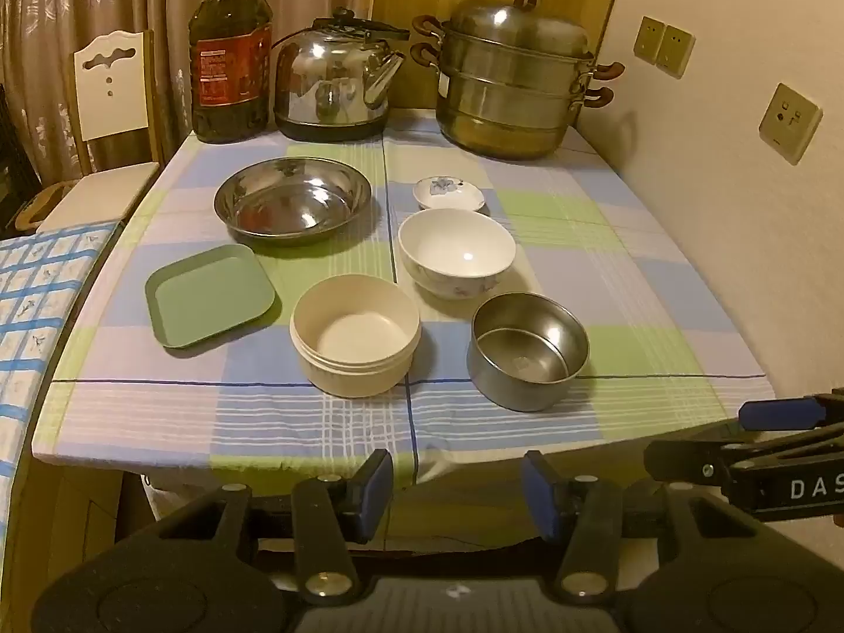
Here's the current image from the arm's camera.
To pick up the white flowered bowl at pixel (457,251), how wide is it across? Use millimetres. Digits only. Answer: 125
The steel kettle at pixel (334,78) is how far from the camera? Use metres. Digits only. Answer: 0.632
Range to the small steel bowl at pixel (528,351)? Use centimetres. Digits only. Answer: 44.8
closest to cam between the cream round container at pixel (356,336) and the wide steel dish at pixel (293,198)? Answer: cream round container
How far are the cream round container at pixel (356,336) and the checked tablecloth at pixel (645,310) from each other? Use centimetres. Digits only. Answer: 36.2
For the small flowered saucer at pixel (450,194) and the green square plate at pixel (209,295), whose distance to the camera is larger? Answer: small flowered saucer
